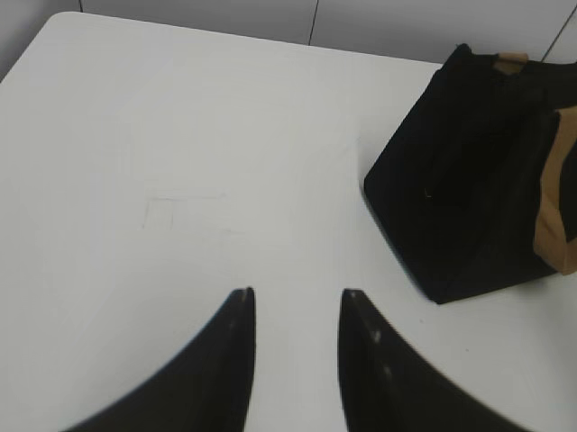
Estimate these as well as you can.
What's the depth to pixel column 128, row 170 (mm)? No need to be exact. Tell me briefly.
The depth is 433mm.
At what distance from the camera does pixel column 537, row 286 appear (mm)? No need to be exact. Tell me briefly.
About 417mm from the camera.
Is pixel column 57, row 183 more distant from the camera than 200mm? Reply YES or NO.
YES
Say the depth of pixel column 372, row 123. Use mm. No need to be exact. Tell me briefly.
Approximately 551mm.
Estimate the camera's range to pixel column 346, row 128. Use mm. No need to be exact. Tell me briefly.
Around 536mm.
What's the camera depth reading for pixel column 110, row 164 (mm)? No need to be exact. Tell me briefly.
Somewhere near 434mm.
Could you work out the distance between pixel column 110, row 164 and pixel column 537, row 286 (mm)? No need to be exact. Tell me briefly.
423mm
